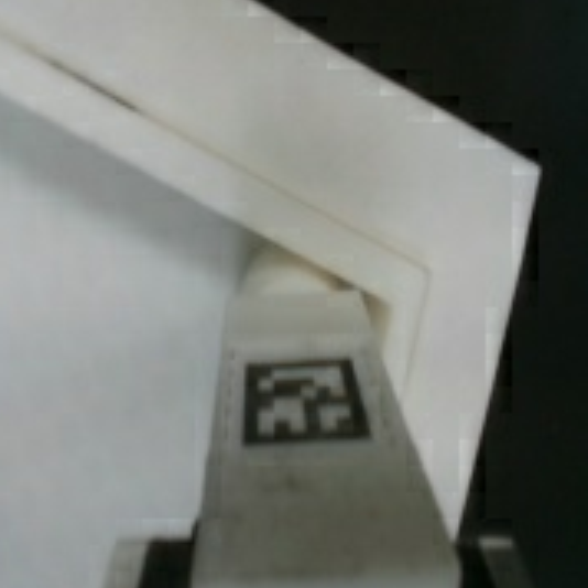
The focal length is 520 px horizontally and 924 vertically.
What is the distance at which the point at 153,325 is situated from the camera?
5.92 inches

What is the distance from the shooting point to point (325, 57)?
0.116 meters

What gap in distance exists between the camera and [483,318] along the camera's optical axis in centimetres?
12.6

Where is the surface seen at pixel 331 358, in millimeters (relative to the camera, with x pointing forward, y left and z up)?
(91, -7, -6)

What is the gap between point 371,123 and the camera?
118 millimetres

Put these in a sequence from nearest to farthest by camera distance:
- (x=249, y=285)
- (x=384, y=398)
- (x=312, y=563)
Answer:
(x=312, y=563) → (x=384, y=398) → (x=249, y=285)

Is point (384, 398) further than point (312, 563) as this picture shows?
Yes

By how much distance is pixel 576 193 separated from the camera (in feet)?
0.498

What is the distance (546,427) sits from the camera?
0.162 meters

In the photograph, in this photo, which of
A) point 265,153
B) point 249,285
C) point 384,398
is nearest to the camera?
point 384,398

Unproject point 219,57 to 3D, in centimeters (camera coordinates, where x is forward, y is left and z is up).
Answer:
(11.5, 1.6, 2.9)

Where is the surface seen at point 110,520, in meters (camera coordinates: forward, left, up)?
(0.159, 0.056, -0.039)

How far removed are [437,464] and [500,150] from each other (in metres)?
0.045

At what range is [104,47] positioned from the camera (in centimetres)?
11.3

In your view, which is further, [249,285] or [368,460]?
[249,285]

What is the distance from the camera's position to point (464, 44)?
0.474ft

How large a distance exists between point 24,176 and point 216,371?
0.061m

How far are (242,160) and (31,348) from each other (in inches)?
2.99

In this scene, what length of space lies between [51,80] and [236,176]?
0.042 metres

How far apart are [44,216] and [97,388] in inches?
1.23

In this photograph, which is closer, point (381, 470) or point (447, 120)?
point (381, 470)

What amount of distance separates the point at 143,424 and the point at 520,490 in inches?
4.57

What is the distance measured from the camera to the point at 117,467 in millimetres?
156
